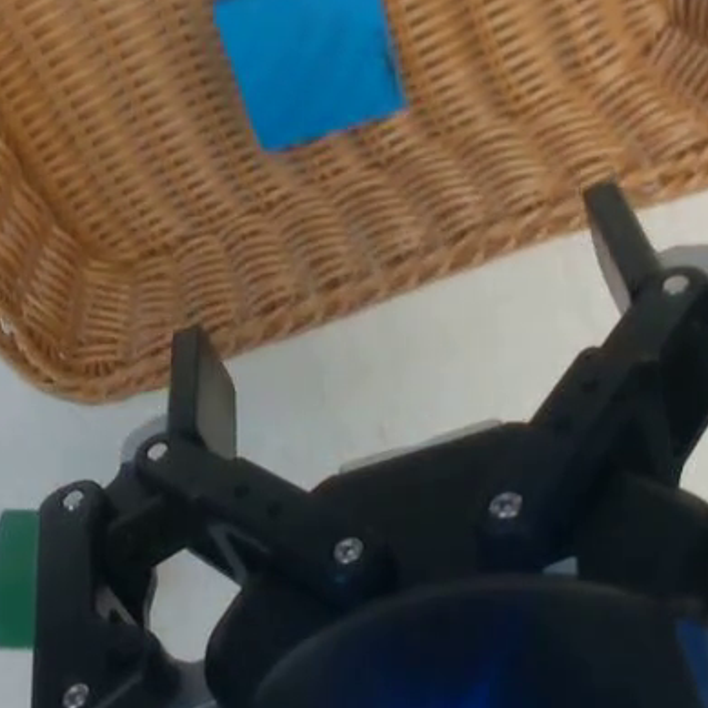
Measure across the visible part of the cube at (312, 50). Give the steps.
Actual span ≈ 5.0 cm
Edges: (233, 71), (388, 31)
Apparent span = sqrt((388 - 233)^2 + (71 - 31)^2) = 160 px
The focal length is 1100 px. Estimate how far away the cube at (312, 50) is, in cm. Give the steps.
Depth = focal length * actual span / apparent span = 1100 * 5.0 / 160 = 34.4 cm
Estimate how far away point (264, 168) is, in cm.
42.8
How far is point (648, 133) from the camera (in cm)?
38.4
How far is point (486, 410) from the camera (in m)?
0.510
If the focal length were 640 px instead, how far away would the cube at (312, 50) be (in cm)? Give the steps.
Depth = focal length * actual span / apparent span = 640 * 5.0 / 160 = 20.0 cm
